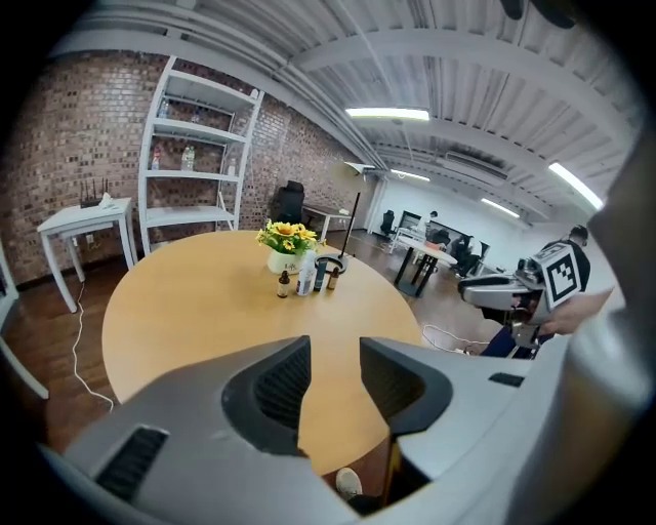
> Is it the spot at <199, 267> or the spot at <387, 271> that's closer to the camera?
The spot at <199, 267> is in front.
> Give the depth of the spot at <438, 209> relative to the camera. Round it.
464 centimetres or so.
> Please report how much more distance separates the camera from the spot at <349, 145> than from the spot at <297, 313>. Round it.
About 299 centimetres further away.
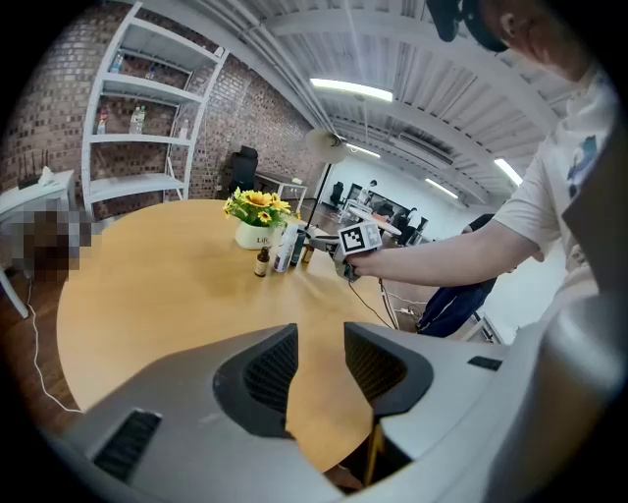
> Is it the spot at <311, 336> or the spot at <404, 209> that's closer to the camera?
The spot at <311, 336> is in front.
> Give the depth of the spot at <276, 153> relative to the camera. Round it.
297 centimetres or so.
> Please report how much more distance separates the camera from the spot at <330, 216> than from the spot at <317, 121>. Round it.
About 142 centimetres further away.
